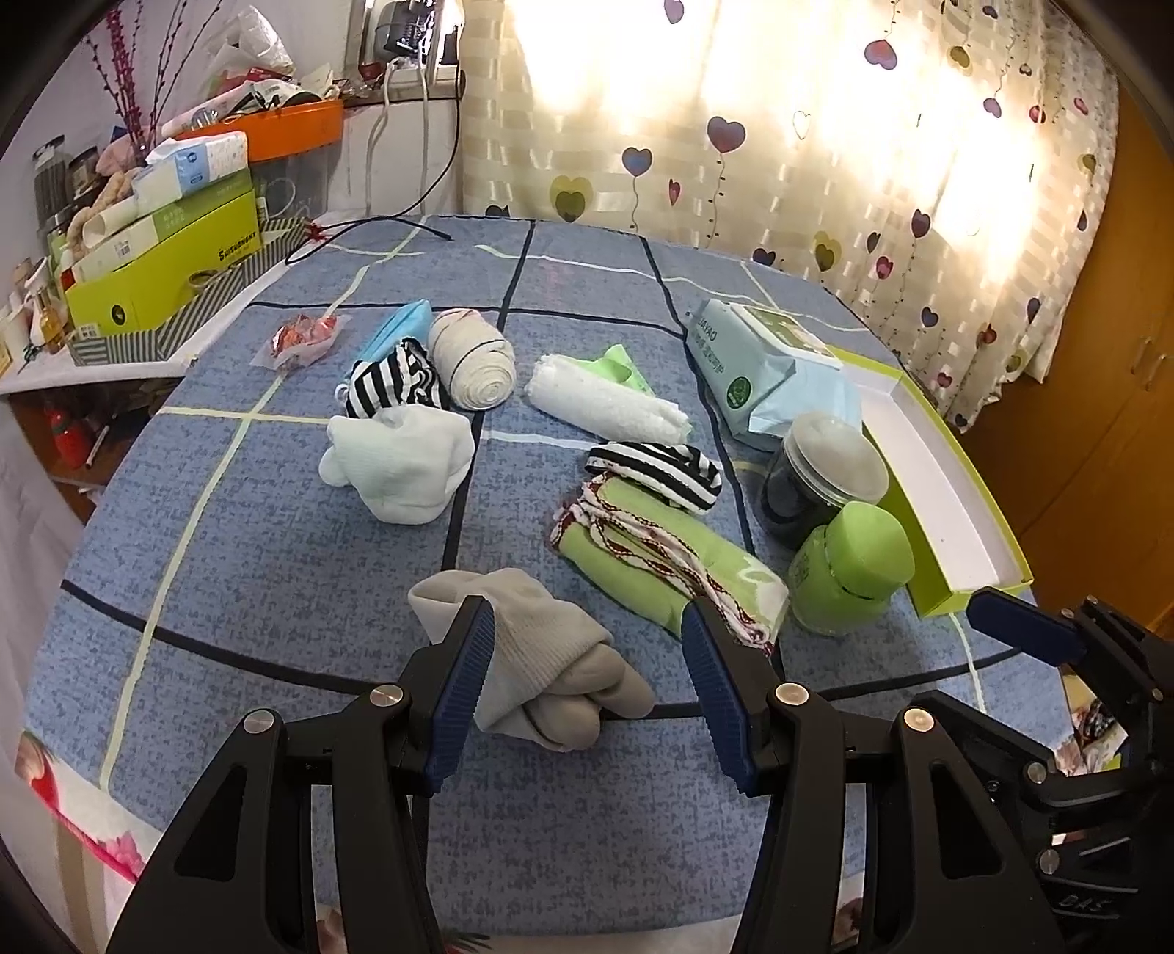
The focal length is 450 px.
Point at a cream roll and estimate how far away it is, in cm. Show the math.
Pixel: (474, 360)
Edges: (438, 374), (507, 340)
Span in the image = √((507 − 438)² + (374 − 340)²) = 77 px
Real span ≈ 4.8 cm
Distance = focal length × real span / span in the image = 450 × 4.8 / 77 = 28.1 cm
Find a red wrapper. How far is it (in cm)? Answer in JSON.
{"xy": [301, 338], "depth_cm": 27.5}
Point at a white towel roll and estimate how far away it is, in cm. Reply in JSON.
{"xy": [606, 401], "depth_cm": 25.5}
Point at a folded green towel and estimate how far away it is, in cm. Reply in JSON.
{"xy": [661, 562], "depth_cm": 19.4}
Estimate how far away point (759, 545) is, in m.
0.25
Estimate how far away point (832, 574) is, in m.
0.20
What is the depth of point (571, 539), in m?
0.21
